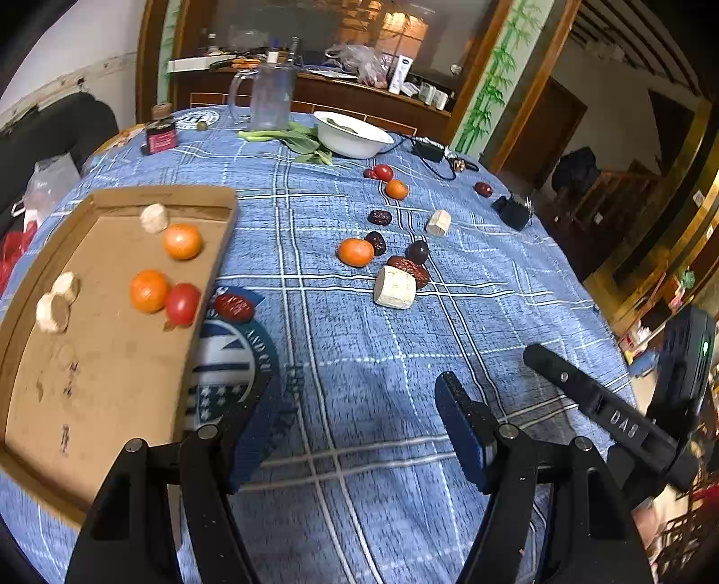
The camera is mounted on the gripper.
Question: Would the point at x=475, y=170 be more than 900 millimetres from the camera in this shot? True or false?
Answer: false

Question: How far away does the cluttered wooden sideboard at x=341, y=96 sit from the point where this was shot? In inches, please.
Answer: Depth: 31.1 inches.

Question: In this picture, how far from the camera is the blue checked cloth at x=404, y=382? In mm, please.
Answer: Looks like 203 millimetres.

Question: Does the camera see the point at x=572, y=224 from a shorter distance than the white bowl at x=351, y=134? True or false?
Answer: false

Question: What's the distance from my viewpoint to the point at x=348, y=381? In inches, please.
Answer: I'd say 7.6 inches.

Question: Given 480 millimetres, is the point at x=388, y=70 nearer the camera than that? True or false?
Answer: false

